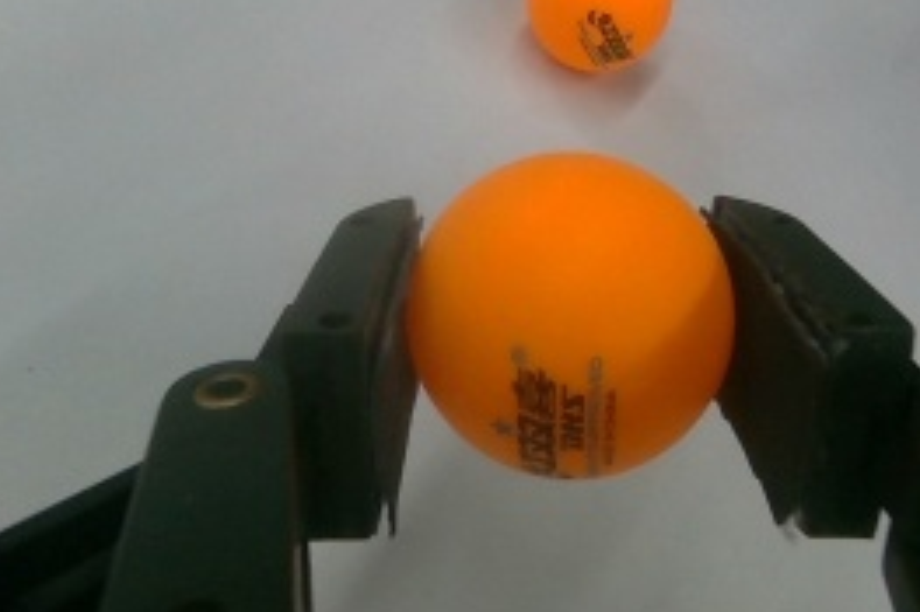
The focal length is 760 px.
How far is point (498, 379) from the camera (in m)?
0.070
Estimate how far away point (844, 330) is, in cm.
6.6
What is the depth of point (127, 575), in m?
0.049
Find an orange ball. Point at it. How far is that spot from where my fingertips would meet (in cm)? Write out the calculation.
Where the fingertips would meet: pixel (555, 263), depth: about 11.4 cm
Orange ball: pixel (568, 295), depth: about 6.8 cm
Forward = object depth - fingertip depth = 6.8 - 11.4 = -4.6 cm
Right of the fingertips: about -0.3 cm
Down from the fingertips: about 0.0 cm
Total distance = sqrt(forward^2 + right^2 + down^2) = sqrt((-4.6)^2 + (-0.3)^2 + 0.0^2) = 4.6 cm
